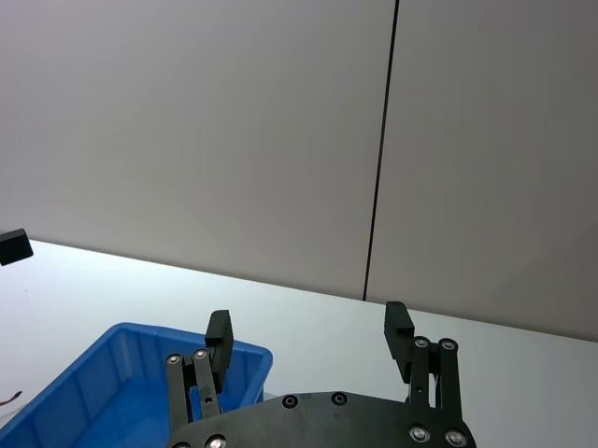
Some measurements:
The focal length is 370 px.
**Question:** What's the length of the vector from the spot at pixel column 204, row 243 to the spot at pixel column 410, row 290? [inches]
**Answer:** 13.5

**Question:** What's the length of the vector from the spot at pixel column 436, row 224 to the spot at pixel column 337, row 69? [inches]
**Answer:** 9.6

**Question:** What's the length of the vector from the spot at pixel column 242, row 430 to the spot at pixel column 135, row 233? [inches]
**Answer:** 24.4

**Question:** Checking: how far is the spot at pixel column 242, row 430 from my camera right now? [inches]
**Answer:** 3.8

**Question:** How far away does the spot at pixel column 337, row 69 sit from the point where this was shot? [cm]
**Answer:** 46.5

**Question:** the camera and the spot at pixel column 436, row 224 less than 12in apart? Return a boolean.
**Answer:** false

